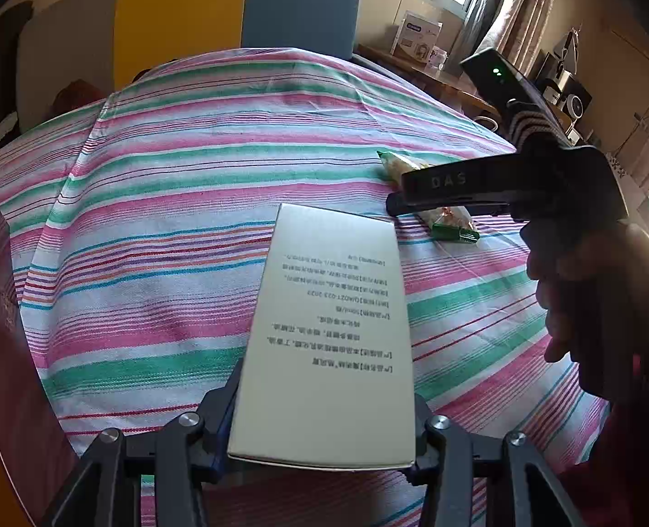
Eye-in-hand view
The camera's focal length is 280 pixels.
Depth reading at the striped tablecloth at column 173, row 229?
Around 6.0 inches
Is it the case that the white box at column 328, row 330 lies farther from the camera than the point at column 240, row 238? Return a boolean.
False
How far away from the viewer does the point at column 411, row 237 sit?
Around 7.5 inches
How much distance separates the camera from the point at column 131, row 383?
Around 3.7 inches
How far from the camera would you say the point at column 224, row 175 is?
Around 7.5 inches
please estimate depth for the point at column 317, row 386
Around 3.0 inches
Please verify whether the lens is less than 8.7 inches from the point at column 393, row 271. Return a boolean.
True
